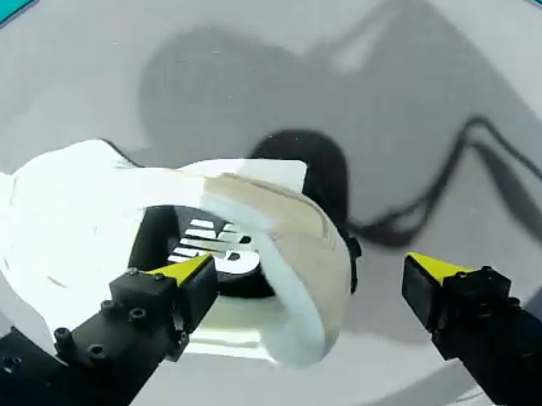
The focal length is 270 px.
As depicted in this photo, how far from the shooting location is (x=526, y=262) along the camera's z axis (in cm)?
17.9

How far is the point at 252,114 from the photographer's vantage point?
169 millimetres

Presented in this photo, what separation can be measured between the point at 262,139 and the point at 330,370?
20.9cm

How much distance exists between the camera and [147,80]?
16.8 cm

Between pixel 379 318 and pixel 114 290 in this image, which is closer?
pixel 114 290

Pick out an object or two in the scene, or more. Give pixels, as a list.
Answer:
- heel wall (298,251)
- dark insole (216,245)

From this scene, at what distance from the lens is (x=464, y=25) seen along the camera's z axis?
141 mm

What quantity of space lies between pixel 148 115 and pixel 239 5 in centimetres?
10.3

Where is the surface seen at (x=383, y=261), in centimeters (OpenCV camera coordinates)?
(8.2, 4.6, 18.5)

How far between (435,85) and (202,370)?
1.045 ft

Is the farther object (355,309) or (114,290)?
(355,309)

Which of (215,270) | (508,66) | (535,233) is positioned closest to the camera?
(215,270)

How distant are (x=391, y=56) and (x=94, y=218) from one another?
10.52 inches

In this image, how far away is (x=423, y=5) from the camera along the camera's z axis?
142mm

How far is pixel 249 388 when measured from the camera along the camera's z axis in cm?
21.9

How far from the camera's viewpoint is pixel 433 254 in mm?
182

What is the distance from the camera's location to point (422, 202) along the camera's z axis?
0.174 m

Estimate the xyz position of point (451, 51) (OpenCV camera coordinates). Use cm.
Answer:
(13.9, -11.6, 14.8)
